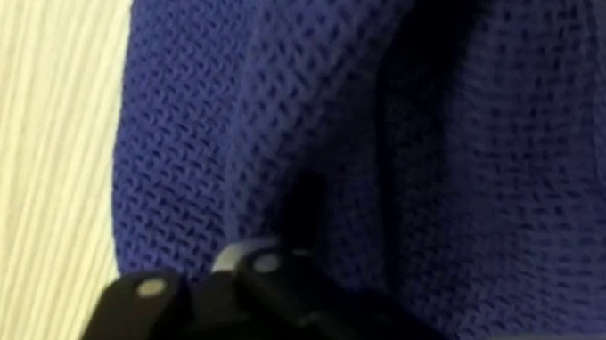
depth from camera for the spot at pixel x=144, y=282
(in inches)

around 4.4 in

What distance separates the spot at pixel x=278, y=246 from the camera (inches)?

around 4.7 in

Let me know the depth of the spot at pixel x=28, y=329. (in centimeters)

around 31.5 cm

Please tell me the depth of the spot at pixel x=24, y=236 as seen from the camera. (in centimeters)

around 30.0 cm

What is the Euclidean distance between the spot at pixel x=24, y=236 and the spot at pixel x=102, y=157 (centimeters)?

around 5.9 cm

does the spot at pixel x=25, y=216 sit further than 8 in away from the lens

yes

